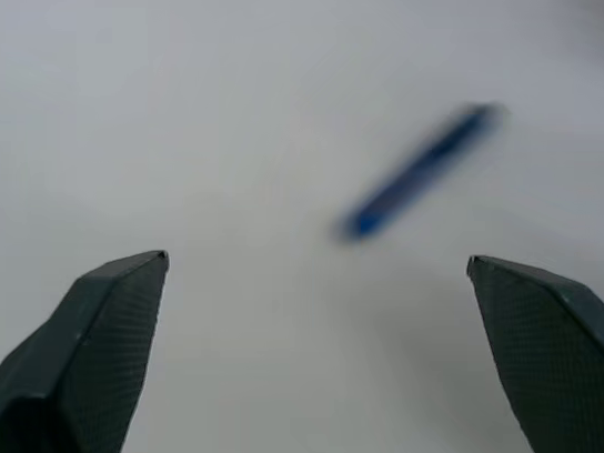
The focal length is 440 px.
Straight-line distance, the spot at column 575, row 300 to the cutter at column 418, row 172?
(A) 8.3 cm (B) 14.6 cm
=> B
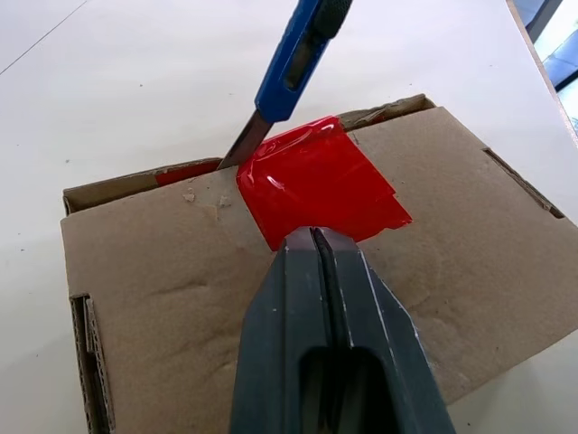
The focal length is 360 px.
Straight-line distance, the red tape at column 318, row 185 to the blade at column 242, row 146?
(A) 1.5 cm (B) 0.4 cm (C) 0.8 cm (D) 2.8 cm
=> D
